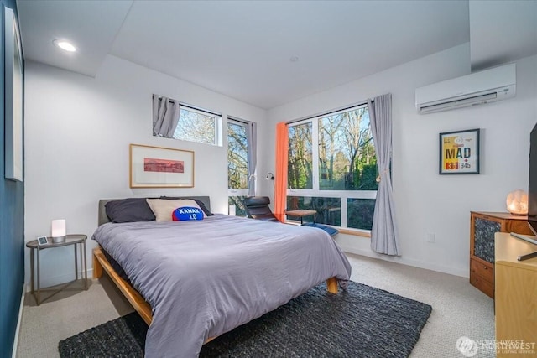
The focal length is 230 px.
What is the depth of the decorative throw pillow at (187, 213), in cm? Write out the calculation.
Edges: (171, 214), (203, 213)
Real size ~ 40.1 cm
Size in pixels = sqrt((203 - 171)**2 + (214 - 213)**2) = 32 px
Distance = focal length * real size / size in pixels = 230 * 40.1 / 32 = 288.2 cm
